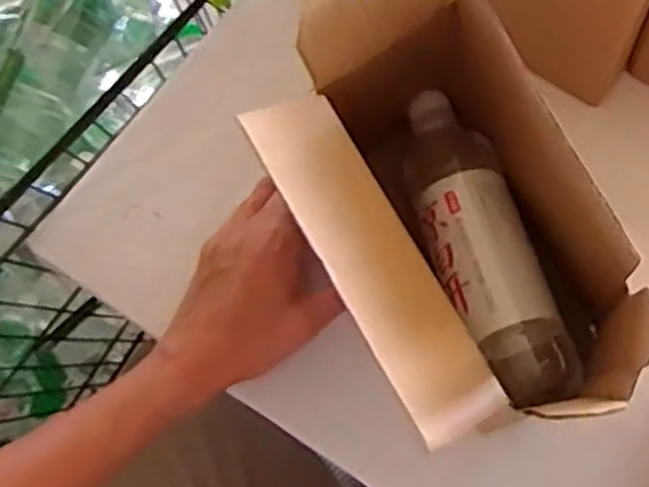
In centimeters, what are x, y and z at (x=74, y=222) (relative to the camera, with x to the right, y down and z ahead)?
(-17.0, -1.6, 56.7)

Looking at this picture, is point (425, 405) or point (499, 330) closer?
point (425, 405)

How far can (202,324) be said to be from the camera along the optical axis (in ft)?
1.606

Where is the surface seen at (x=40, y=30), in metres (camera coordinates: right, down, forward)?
(-0.222, -0.171, 0.643)

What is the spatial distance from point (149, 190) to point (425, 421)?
308mm

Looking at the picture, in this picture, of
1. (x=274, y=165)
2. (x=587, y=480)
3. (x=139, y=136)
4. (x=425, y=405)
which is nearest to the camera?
(x=425, y=405)

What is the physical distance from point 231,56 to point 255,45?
0.020m

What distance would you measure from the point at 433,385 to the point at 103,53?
45.7 centimetres

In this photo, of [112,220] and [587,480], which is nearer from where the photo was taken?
[587,480]

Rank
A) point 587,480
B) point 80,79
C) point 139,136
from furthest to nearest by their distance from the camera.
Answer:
point 80,79, point 139,136, point 587,480

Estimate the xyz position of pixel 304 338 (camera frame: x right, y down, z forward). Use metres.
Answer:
(-0.011, 0.058, 0.485)

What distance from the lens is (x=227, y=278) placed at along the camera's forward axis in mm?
490

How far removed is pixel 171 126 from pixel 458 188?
0.228 meters

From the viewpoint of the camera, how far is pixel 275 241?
47.9 cm

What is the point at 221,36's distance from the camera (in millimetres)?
582

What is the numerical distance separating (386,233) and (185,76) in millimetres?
263

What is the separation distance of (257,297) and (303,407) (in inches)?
2.88

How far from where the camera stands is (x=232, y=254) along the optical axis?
19.47 inches

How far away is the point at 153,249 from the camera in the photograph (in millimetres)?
563

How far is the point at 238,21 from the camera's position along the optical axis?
594 mm

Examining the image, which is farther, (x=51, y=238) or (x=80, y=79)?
(x=80, y=79)

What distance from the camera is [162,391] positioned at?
469 mm

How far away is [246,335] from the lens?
0.478m
